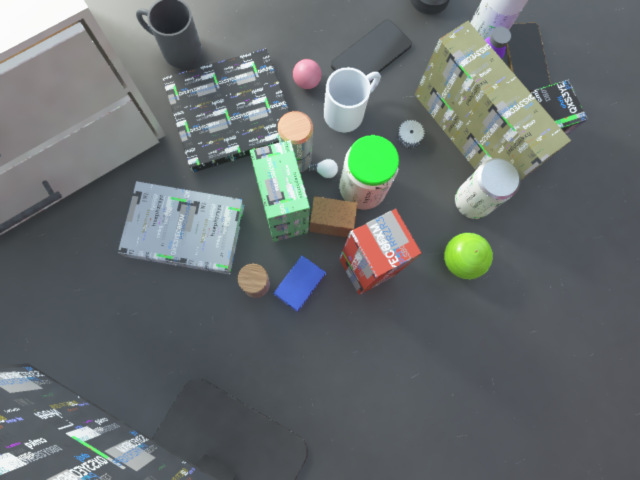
is pixel (263, 62) further away than 72 cm from cam
=> Yes.
What distance is there between pixel (554, 99) and the bulb @ (325, 168)? Use a full sentence.
=> The straight-line distance between pixel (554, 99) and the bulb @ (325, 168) is 37.9 cm.
Would pixel (193, 459) be farther from the viewpoint than the box @ (378, 251)?
=> Yes.
How far away does the ball @ (307, 74) sit from the point where this was shot? Use a full sentence.
=> From the look of it, the ball @ (307, 74) is 88.0 cm from the camera.
